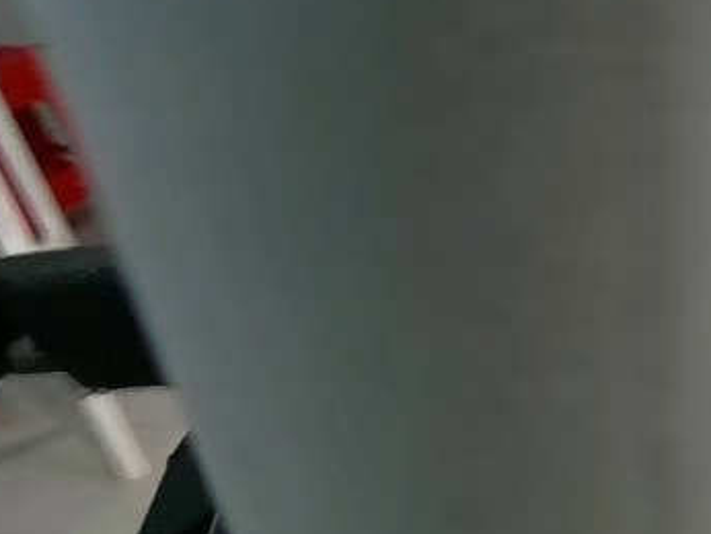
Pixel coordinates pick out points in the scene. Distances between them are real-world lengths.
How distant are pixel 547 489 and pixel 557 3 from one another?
33 millimetres

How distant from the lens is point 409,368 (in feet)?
0.175

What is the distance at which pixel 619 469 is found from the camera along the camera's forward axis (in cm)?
5.6

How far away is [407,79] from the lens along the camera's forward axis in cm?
4.5

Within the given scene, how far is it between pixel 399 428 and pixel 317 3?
0.028m

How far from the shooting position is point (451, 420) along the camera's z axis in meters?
0.055

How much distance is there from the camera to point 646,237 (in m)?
0.047

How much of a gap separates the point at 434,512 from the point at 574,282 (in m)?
0.021

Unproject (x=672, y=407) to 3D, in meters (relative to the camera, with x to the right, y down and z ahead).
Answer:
(0.021, 0.009, 0.053)

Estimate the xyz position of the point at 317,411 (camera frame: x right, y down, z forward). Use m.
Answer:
(-0.002, 0.010, 0.058)

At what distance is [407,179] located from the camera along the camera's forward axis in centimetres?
4.8

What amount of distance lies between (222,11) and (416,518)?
37mm

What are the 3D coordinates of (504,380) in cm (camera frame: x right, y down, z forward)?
(1.0, 0.7, 5.2)

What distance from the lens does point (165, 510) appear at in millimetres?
75

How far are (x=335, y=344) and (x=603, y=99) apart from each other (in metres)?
0.023

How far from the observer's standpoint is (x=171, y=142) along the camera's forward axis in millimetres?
54

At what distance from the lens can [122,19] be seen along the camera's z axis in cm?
5.2
